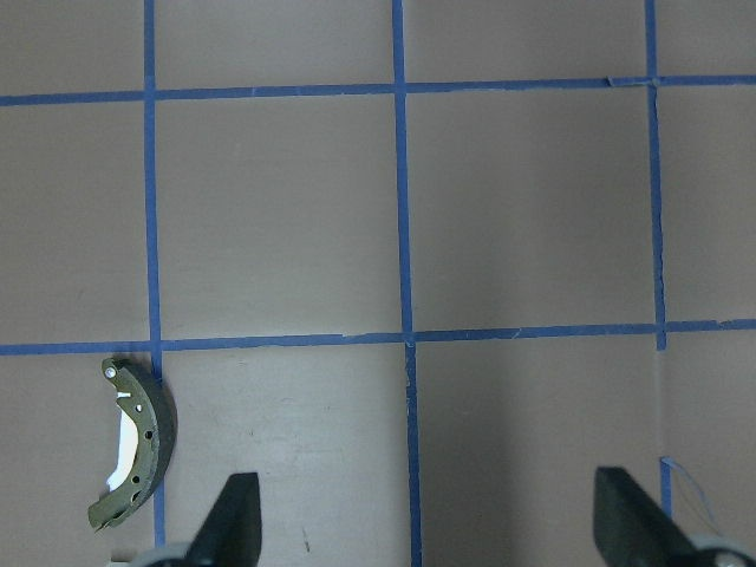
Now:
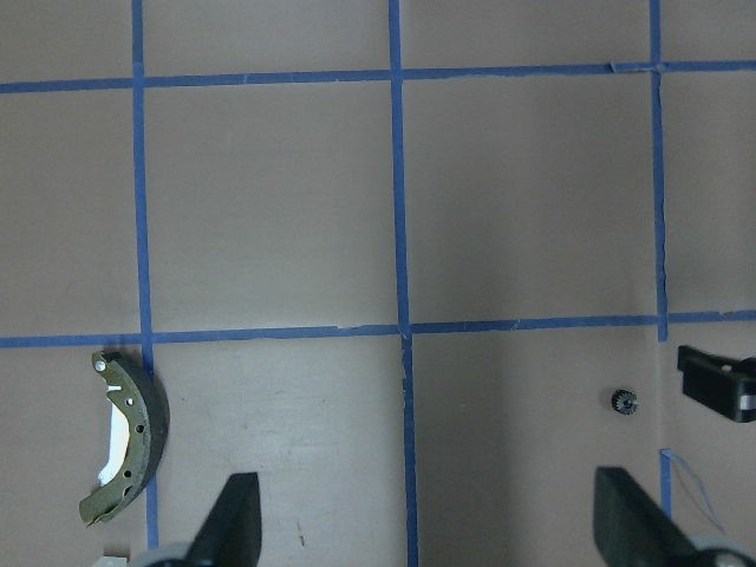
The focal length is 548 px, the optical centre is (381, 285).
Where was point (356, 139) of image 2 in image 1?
[361, 152]
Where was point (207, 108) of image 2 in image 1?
[216, 121]
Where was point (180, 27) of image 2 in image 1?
[190, 43]
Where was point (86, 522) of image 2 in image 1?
[95, 528]
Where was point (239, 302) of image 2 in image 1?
[246, 311]
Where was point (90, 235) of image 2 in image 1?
[101, 245]
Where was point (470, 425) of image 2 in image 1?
[473, 432]
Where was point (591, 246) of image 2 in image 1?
[591, 256]
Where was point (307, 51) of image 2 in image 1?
[314, 66]
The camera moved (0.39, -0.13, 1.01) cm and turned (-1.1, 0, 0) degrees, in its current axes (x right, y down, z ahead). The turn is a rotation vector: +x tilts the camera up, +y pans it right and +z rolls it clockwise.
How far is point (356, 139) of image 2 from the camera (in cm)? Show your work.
In image 1: (361, 152)
Lens distortion: small
Corrected for the turn = (361, 152) rotated by (1.1, 0, 0) degrees = (361, 141)
Disparity in x = 361 - 356 = 5 px, too small to triangulate
Depth by eye ≈ 48.0 cm
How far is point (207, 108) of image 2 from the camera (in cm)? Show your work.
In image 1: (216, 121)
Lens distortion: small
Corrected for the turn = (216, 121) rotated by (1.1, 0, 0) degrees = (215, 109)
Disparity in x = 215 - 207 = 8 px, too small to triangulate
Depth by eye ≈ 47.6 cm
